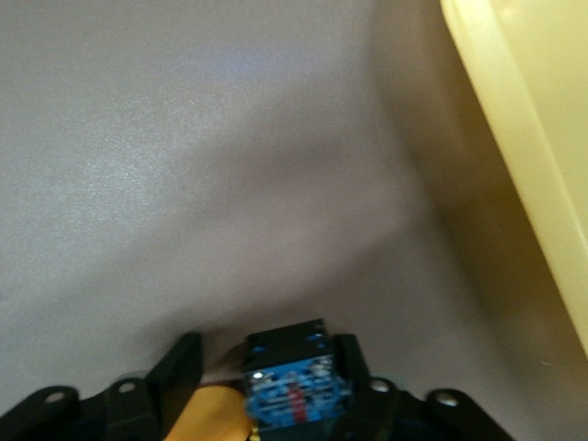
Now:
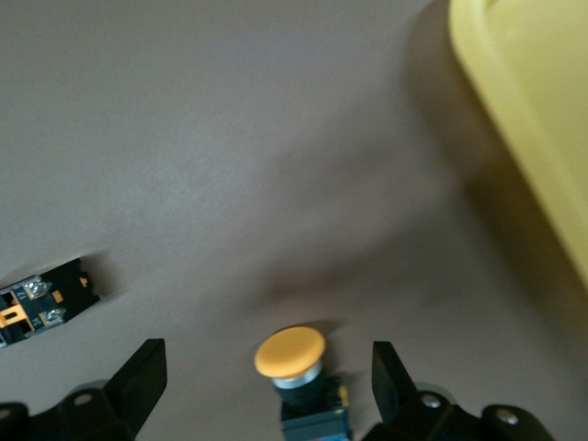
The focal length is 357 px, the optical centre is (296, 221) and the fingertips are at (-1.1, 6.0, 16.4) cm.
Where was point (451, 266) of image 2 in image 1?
[410, 313]
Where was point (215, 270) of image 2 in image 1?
[88, 305]
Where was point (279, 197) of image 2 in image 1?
[184, 207]
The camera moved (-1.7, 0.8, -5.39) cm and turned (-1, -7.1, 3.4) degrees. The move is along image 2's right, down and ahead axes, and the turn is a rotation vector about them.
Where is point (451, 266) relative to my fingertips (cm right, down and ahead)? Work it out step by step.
Same point in image 1: (410, 313)
Lens distortion: small
Corrected for the turn = (410, 313) rotated by (1, 7.1, -3.4) degrees = (466, 302)
Parallax in y = 302 - 266 = 36 px
Pixels from centre = 302 - 221 = 81 px
Depth = (focal length * move down - pixels from centre * move ahead) / parallax = (357 * 0.8 - 81 * (-5.39)) / 36 = (285.6 - (-436.59)) / 36 = 722.19 / 36 = 20.1 cm
Right of the camera = (x - centre x) * depth / focal length = (451 - 296) * 20.1 / 357 = 8.7 cm
Down from the camera = (y - centre y) * depth / focal length = (266 - 221) * 20.1 / 357 = 2.5 cm
Offset = (right, down, depth) - fingertips = (8.7, 2.5, 20.1) - (-1.1, 6.0, 16.4) = (9.8, -3.5, 3.7) cm
Between the fingers? no
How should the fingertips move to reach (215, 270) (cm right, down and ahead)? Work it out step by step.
Same point in image 1: (88, 305)
Lens distortion: small
Corrected for the turn = (88, 305) rotated by (1, 7.1, -3.4) degrees = (149, 304)
Parallax in x = 149 - 215 = -66 px
Pixels from centre = 149 - 296 = -147 px
Depth = (focal length * move right - pixels from centre * move ahead) / parallax = (357 * (-1.7) - (-147) * (-5.39)) / (-66) = (-606.9 - 792.33) / (-66) = -1399.23 / (-66) = 21.2 cm
Right of the camera = (x - centre x) * depth / focal length = (215 - 296) * 21.2 / 357 = -4.8 cm
Down from the camera = (y - centre y) * depth / focal length = (270 - 221) * 21.2 / 357 = 2.9 cm
Offset = (right, down, depth) - fingertips = (-4.8, 2.9, 21.2) - (-1.1, 6.0, 16.4) = (-3.7, -3.1, 4.8) cm
Between the fingers? no
